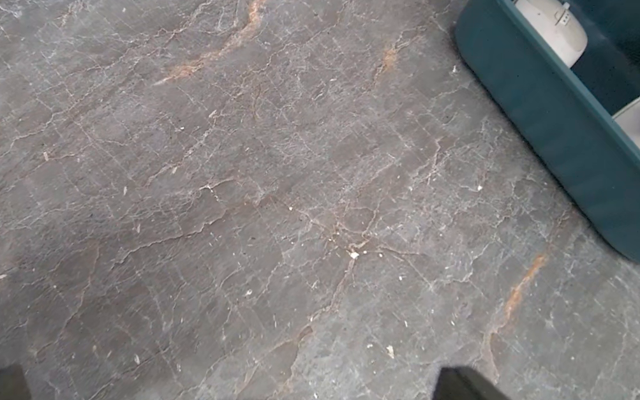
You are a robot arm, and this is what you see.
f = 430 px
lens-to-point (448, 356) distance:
287 mm
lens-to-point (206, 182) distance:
267 mm
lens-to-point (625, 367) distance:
325 mm
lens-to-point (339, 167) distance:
303 mm
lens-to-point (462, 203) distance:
327 mm
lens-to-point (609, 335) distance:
330 mm
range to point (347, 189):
300 mm
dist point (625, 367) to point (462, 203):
128 mm
